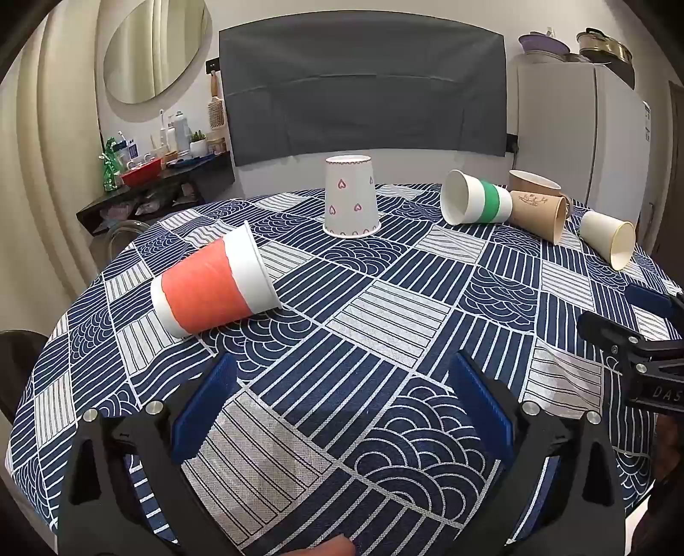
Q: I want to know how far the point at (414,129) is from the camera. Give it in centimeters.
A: Roughly 87.6 cm.
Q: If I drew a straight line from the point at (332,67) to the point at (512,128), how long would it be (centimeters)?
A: Roughly 81.8 cm.
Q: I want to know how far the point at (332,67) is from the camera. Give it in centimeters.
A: Roughly 73.4 cm.
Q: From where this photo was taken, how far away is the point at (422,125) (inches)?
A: Roughly 34.1 in.
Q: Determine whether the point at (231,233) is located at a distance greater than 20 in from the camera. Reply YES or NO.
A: NO.
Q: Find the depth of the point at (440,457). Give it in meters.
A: Roughly 0.107 m.
